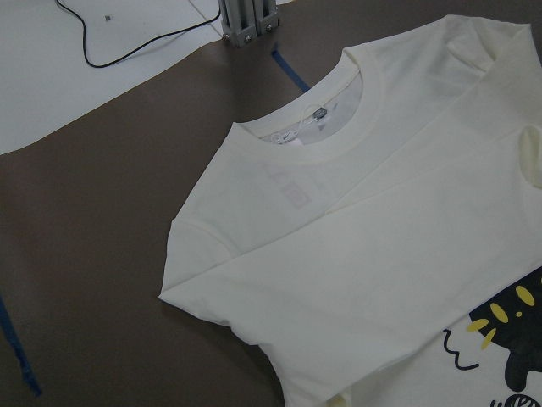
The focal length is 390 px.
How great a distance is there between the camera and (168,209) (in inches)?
16.21

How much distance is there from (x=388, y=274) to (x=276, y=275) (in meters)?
0.104

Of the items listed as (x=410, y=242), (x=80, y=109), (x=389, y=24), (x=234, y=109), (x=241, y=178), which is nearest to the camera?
(x=410, y=242)

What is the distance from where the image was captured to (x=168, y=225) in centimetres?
40.5

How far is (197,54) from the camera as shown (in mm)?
491

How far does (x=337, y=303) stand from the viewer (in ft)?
1.177

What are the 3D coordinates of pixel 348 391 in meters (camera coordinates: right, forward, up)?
(0.064, 0.326, -0.154)

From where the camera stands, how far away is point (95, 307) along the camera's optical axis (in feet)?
1.229

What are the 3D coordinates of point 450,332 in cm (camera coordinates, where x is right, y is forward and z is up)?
(15.7, 34.6, -11.2)

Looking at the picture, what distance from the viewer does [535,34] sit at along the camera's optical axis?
478mm

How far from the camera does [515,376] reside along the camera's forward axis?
1.076 ft

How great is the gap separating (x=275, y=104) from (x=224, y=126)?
0.212ft

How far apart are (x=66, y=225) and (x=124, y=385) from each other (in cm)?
17.3

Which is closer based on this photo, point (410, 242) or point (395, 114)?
point (410, 242)

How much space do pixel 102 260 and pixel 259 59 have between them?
295mm

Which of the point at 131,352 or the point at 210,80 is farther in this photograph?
the point at 210,80

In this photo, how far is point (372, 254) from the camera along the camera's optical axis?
37.6 cm

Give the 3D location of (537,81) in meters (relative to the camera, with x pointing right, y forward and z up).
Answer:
(0.283, 0.417, 0.132)

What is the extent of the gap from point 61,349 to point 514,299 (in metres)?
0.414

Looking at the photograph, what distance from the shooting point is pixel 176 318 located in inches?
14.44

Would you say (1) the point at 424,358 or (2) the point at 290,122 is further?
(2) the point at 290,122

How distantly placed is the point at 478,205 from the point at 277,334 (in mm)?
232

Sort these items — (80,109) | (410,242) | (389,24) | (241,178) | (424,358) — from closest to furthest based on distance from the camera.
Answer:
(424,358)
(410,242)
(241,178)
(389,24)
(80,109)
